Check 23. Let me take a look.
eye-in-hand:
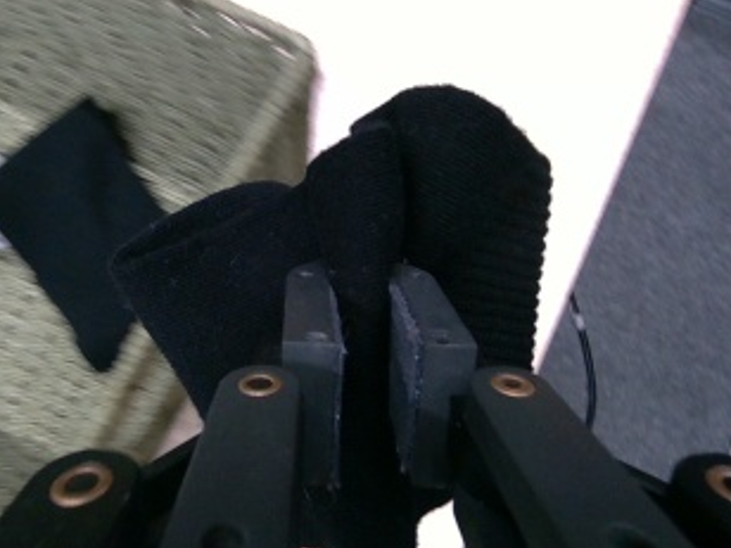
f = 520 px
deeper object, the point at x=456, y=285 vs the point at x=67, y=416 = the point at x=67, y=416
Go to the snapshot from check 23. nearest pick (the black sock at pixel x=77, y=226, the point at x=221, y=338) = the point at x=221, y=338
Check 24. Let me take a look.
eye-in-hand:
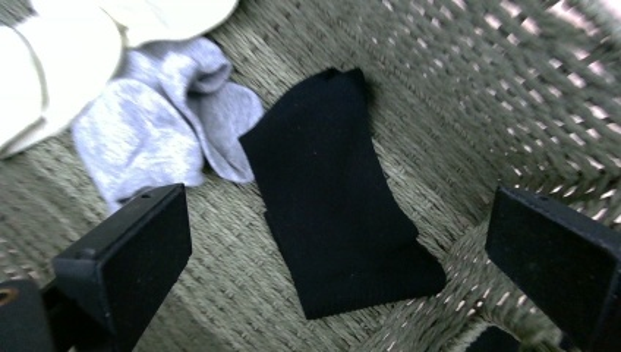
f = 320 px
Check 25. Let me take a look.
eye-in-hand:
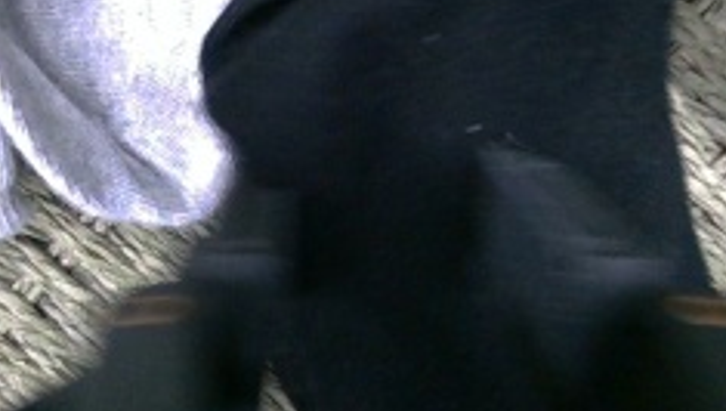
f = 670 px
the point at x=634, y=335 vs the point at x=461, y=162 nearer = the point at x=634, y=335
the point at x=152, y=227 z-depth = 12.3 cm
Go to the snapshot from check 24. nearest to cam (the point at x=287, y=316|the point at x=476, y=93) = the point at x=476, y=93
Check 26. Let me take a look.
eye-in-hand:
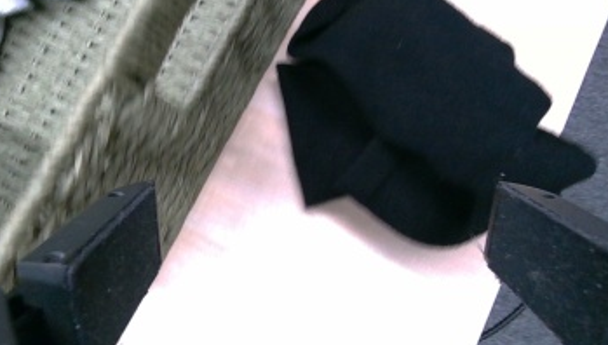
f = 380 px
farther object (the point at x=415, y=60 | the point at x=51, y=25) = the point at x=51, y=25
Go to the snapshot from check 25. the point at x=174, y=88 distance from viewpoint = 10.8 cm
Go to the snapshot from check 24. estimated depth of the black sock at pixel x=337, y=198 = 19.1 cm
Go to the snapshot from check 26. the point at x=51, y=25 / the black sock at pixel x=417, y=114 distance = 23.4 cm
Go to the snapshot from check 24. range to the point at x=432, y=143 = 20.9 cm
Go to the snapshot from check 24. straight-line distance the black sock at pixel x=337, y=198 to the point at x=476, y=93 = 9.4 cm
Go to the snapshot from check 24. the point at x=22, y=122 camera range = 20.0 cm
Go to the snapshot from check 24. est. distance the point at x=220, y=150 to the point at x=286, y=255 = 7.7 cm
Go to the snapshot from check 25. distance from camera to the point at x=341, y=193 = 9.5 cm
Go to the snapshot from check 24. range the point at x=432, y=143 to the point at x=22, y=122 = 26.4 cm
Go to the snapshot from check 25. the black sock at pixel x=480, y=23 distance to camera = 8.9 cm
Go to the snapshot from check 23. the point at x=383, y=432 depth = 9.9 cm
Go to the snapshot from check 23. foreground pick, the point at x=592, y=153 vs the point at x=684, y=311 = the point at x=592, y=153
